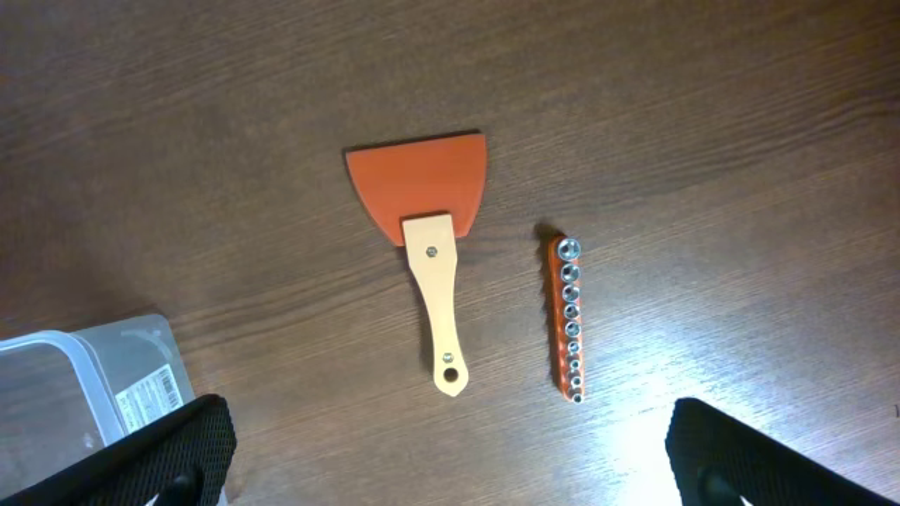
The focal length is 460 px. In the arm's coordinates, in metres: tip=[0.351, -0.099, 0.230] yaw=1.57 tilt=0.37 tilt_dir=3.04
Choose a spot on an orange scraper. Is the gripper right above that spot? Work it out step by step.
Orange scraper: pixel (429, 239)
Where the gripper would land: (434, 280)
Gap right in the picture ~ -0.003 m
Gap up in the picture ~ 0.029 m
Picture right, in the arm's axes = (cos(yaw), sin(yaw)) = (cos(1.57), sin(1.57)) = (0.001, 1.000)
Picture up, in the arm's axes = (-sin(yaw), cos(yaw)) = (-1.000, 0.001)
Move = gap right * picture right + gap up * picture up = -0.003 * (0.001, 1.000) + 0.029 * (-1.000, 0.001) = (-0.029, -0.003) m
New position = tip + move = (0.351, -0.099) + (-0.029, -0.003) = (0.322, -0.102) m
Length of the move = sqrt((-0.029)**2 + (-0.003)**2) = 0.029 m
Lined up (within 0.02 m)? 0.029 >= 0.02, so no
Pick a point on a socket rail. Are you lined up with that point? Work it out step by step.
Socket rail: pixel (566, 316)
Where the gripper would land: (434, 280)
Gap right in the picture ~ 0.094 m
Gap up in the picture ~ -0.026 m
Picture right, in the arm's axes = (cos(yaw), sin(yaw)) = (cos(1.57), sin(1.57)) = (0.001, 1.000)
Picture up, in the arm's axes = (-sin(yaw), cos(yaw)) = (-1.000, 0.001)
Move = gap right * picture right + gap up * picture up = 0.094 * (0.001, 1.000) + (-0.026) * (-1.000, 0.001) = (0.026, 0.094) m
New position = tip + move = (0.351, -0.099) + (0.026, 0.094) = (0.377, -0.005) m
Length of the move = sqrt(0.026**2 + 0.094**2) = 0.098 m
Lined up (within 0.02 m)? 0.098 >= 0.02, so no
